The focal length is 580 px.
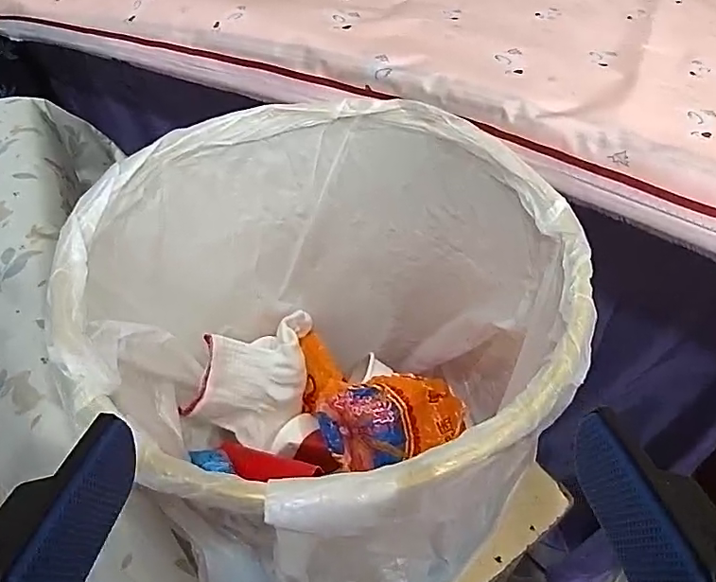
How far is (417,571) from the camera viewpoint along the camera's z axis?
9.68 inches

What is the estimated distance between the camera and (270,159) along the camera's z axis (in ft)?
1.16

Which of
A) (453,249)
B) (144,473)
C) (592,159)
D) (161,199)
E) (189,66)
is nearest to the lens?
(144,473)

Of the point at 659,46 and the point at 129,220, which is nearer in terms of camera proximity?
the point at 129,220

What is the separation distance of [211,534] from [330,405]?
137mm

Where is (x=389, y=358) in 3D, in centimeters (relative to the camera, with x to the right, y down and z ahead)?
(2.4, 5.3, 45.8)

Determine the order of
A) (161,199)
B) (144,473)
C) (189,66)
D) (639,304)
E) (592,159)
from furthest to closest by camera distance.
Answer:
(639,304) → (189,66) → (161,199) → (592,159) → (144,473)

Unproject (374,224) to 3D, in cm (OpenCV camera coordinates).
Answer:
(1.1, -4.3, 38.4)

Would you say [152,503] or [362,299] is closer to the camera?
[152,503]

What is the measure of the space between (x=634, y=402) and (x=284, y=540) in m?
0.52

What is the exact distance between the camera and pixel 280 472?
1.037 feet

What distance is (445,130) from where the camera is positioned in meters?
0.32

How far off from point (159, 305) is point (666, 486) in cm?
30.5

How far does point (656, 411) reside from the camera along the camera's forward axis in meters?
0.57

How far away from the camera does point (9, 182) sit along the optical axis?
33.4 cm

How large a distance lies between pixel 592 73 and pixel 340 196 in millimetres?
181

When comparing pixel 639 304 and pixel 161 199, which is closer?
pixel 161 199

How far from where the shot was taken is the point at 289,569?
213 millimetres

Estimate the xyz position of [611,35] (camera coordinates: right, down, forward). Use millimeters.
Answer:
(190, -188, 378)

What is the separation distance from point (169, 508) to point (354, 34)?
306 millimetres

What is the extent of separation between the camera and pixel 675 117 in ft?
0.94

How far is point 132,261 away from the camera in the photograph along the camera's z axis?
0.30 meters

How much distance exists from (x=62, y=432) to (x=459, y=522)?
6.34 inches
